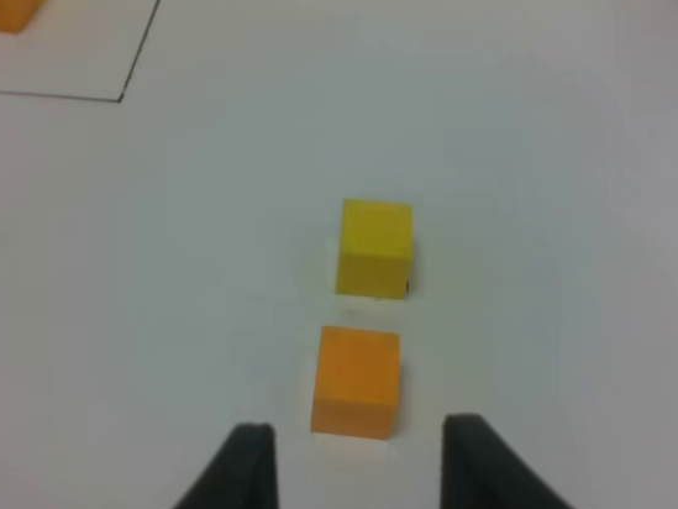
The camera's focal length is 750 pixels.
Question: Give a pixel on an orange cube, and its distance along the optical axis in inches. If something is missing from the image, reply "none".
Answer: (356,381), 13.8 in

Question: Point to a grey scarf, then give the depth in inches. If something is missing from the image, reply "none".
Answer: none

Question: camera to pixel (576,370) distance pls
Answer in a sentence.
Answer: The camera sees pixel (576,370) at a depth of 16.1 in.

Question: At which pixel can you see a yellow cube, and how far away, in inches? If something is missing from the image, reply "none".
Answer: (374,247), 15.9 in

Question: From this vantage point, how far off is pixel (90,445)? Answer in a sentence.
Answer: From the look of it, pixel (90,445) is 14.1 in from the camera.

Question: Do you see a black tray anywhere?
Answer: no

